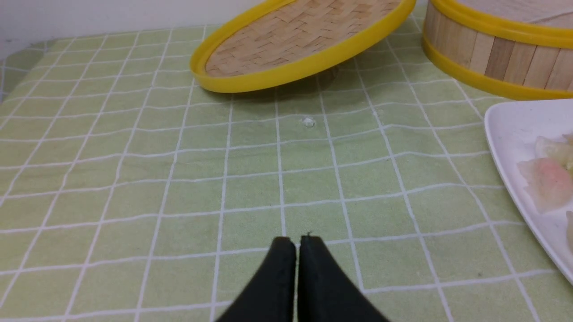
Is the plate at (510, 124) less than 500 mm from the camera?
Yes

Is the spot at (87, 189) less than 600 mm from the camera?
Yes

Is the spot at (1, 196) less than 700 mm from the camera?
Yes

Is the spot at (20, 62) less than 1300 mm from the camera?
Yes

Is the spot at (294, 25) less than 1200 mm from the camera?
Yes

